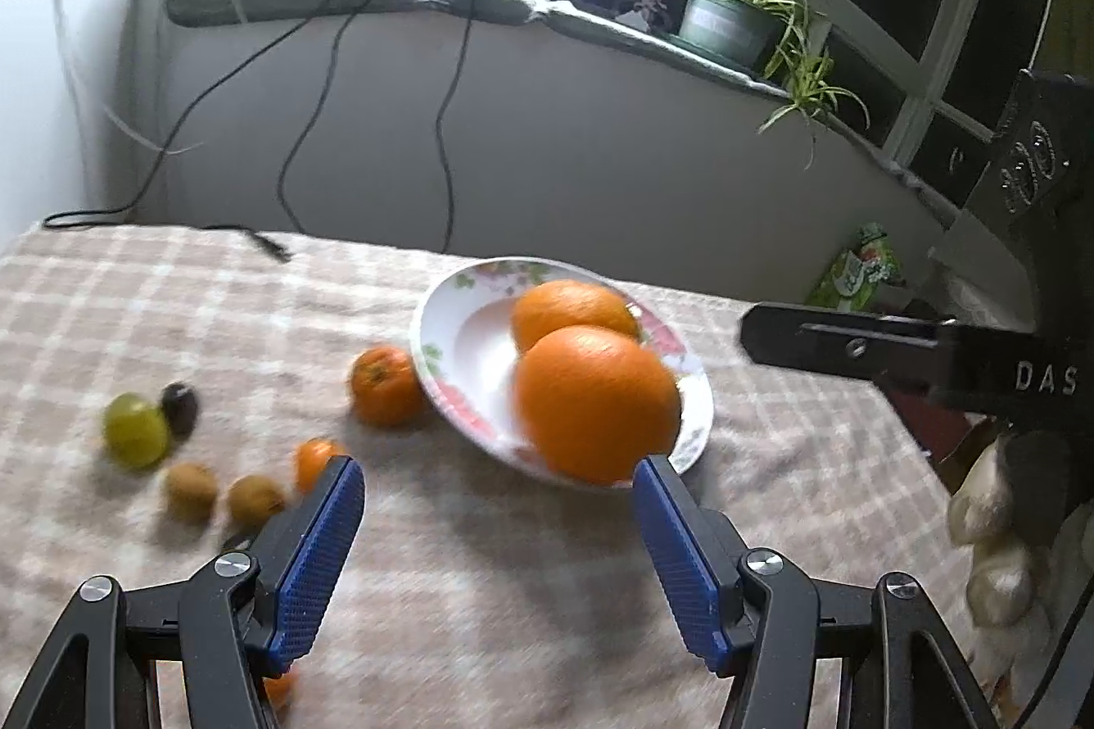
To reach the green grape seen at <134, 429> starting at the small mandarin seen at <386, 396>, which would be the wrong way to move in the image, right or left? Right
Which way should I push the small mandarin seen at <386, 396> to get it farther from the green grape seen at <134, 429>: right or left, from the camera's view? Right
